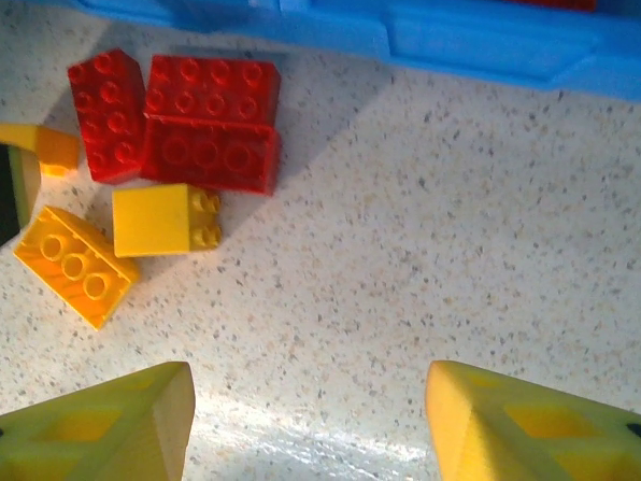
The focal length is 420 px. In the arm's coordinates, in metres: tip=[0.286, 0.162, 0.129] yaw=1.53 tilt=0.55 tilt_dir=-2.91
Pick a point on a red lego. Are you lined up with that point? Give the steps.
Red lego: at (109, 90)
Spot straight below the gripper: (347, 313)
Offset right in the image ≈ -0.117 m
Offset up in the image ≈ 0.112 m
Image right, in the arm's axes = (cos(yaw), sin(yaw)) = (cos(1.53), sin(1.53)) = (0.041, 0.999)
Image up, in the arm's axes = (-sin(yaw), cos(yaw)) = (-0.999, 0.041)
Move = offset right · image right + offset up · image up = -0.117 · (0.041, 0.999) + 0.112 · (-0.999, 0.041) = (-0.117, -0.112) m
Goal = tip + move = (0.286, 0.162) + (-0.117, -0.112) = (0.169, 0.050) m
Length of the move = √((-0.117)² + (-0.112)²) = 0.162 m
Lined up (within 0.02 m)? 0.162 ≥ 0.02, so no
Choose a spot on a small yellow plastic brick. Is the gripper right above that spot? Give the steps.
Small yellow plastic brick: at (62, 249)
Spot straight below the gripper: (347, 313)
Offset right in the image ≈ -0.142 m
Offset up in the image ≈ 0.033 m
Image right, in the arm's axes = (cos(yaw), sin(yaw)) = (cos(1.53), sin(1.53)) = (0.041, 0.999)
Image up, in the arm's axes = (-sin(yaw), cos(yaw)) = (-0.999, 0.041)
Move = offset right · image right + offset up · image up = -0.142 · (0.041, 0.999) + 0.033 · (-0.999, 0.041) = (-0.039, -0.141) m
Goal = tip + move = (0.286, 0.162) + (-0.039, -0.141) = (0.247, 0.021) m
Length of the move = √((-0.039)² + (-0.141)²) = 0.146 m
Lined up (within 0.02 m)? 0.146 ≥ 0.02, so no
